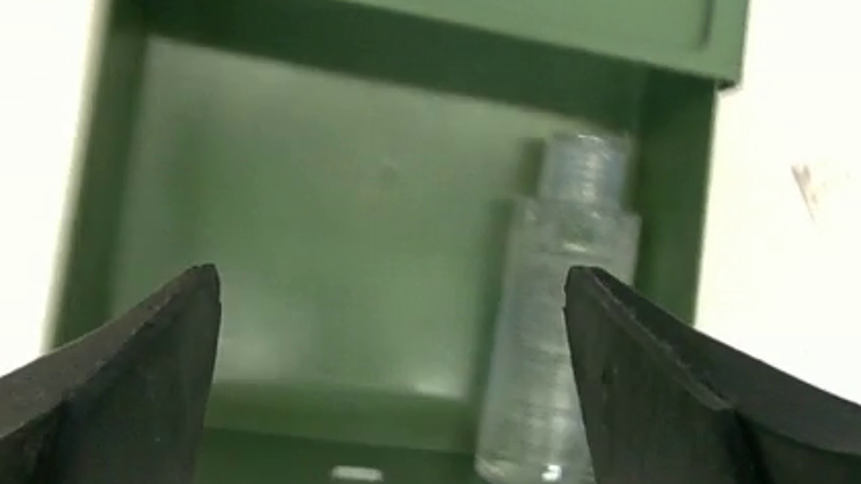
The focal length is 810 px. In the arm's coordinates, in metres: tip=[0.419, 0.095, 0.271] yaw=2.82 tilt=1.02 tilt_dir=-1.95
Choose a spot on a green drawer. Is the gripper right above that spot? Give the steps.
Green drawer: at (288, 247)
Going straight down, the gripper lands at: (354, 293)
Error right in the image ≈ -0.023 m
Error up in the image ≈ 0.015 m
Image right, in the arm's axes = (cos(yaw), sin(yaw)) = (cos(2.82), sin(2.82)) = (-0.949, 0.316)
Image up, in the arm's axes = (-sin(yaw), cos(yaw)) = (-0.316, -0.949)
Move = error right × image right + error up × image up = -0.023 × (-0.949, 0.316) + 0.015 × (-0.316, -0.949) = (0.017, -0.022) m
New position = tip + move = (0.419, 0.095) + (0.017, -0.022) = (0.436, 0.073) m
Length of the move = √(0.017² + (-0.022)²) = 0.028 m
Lined up (within 0.02 m)? 0.028 ≥ 0.02, so no
